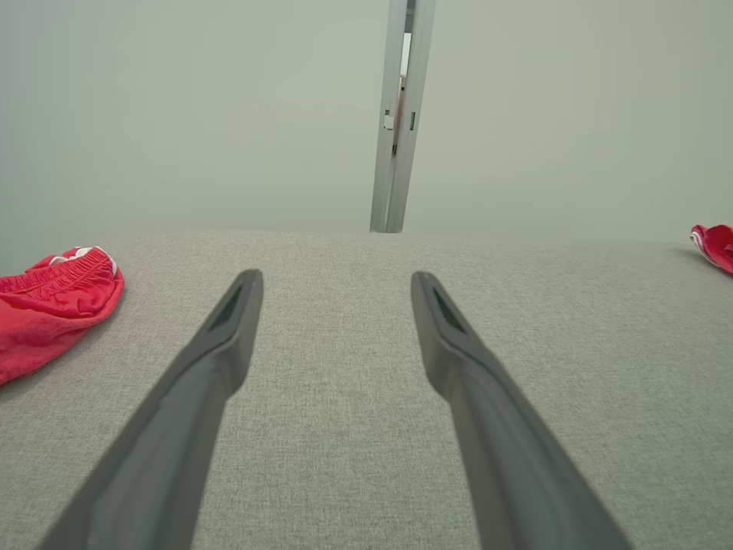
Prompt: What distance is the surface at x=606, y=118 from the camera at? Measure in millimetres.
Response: 811 millimetres

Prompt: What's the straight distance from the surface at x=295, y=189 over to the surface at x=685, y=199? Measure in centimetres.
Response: 91.7 centimetres

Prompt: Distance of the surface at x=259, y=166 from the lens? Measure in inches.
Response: 30.0 inches

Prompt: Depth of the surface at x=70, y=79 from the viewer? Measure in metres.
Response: 0.625 metres

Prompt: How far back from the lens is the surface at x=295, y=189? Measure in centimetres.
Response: 79.8 centimetres

